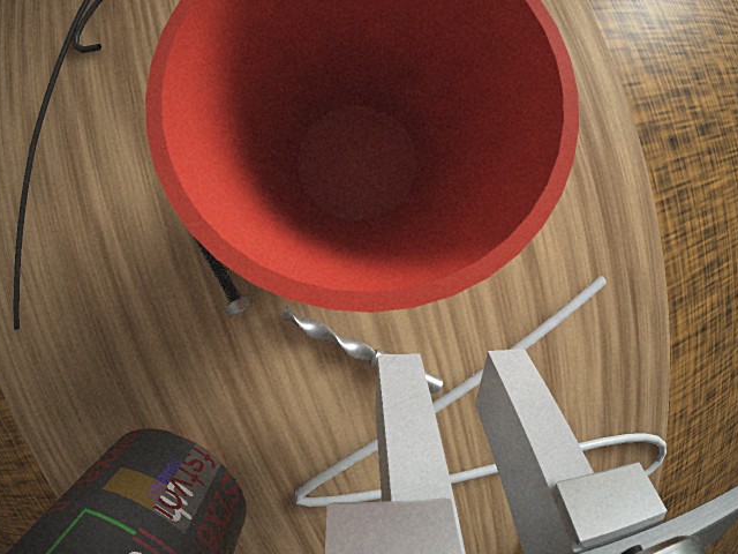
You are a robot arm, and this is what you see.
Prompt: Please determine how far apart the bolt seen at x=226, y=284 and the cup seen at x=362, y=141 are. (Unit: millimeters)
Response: 71

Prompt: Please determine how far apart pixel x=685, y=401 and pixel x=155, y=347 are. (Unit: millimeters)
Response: 274

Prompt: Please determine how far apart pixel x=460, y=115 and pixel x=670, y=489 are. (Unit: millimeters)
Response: 261

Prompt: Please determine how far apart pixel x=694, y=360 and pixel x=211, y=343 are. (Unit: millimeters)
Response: 244

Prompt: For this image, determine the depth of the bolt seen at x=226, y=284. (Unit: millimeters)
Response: 134

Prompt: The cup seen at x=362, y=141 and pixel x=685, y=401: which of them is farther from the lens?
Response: pixel x=685, y=401

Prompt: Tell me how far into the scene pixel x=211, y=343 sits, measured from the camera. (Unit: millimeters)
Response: 145

